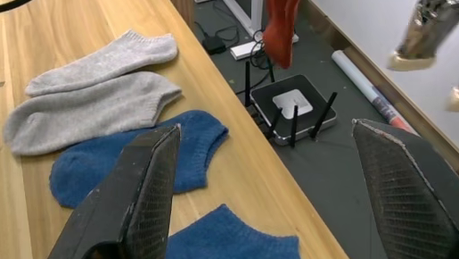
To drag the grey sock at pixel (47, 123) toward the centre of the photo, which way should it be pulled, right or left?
right
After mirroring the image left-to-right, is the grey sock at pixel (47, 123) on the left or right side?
right
